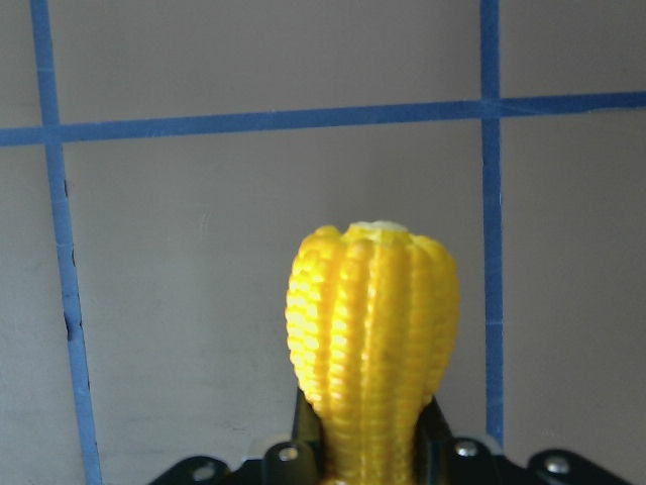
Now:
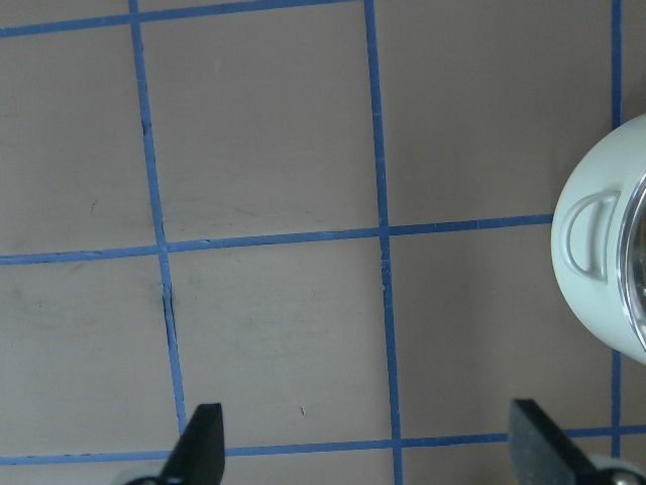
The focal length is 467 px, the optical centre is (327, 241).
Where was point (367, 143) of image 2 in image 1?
[474, 373]
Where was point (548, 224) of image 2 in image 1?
out of view
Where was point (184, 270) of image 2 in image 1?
out of view
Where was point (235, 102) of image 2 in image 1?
[235, 291]
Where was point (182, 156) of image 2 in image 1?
[136, 378]
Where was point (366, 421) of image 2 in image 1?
out of view
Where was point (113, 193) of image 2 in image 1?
[16, 433]
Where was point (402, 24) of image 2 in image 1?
[551, 166]
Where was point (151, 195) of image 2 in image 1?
[83, 441]
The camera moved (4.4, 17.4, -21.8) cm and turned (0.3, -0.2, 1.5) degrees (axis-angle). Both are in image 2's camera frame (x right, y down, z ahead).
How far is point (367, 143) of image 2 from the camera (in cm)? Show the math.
Same point in image 1: (474, 373)
Lens distortion: small
With the camera's turn undone = (474, 373) rotated by (-0.3, 0.2, -1.5) degrees = (479, 372)
Disparity in y = 372 - 143 = 229 px
Pixels from centre = 372 - 241 = 131 px
Depth = (focal length * move down - pixels from centre * move ahead) / disparity = (467 * 17.4 - 131 * (-21.8)) / 229 = (8125.8 - (-2855.8)) / 229 = 10981.6 / 229 = 48.0 cm
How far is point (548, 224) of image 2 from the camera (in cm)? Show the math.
Same point in image 1: out of view, so can't triangulate
Depth by eye ≈ 48.3 cm
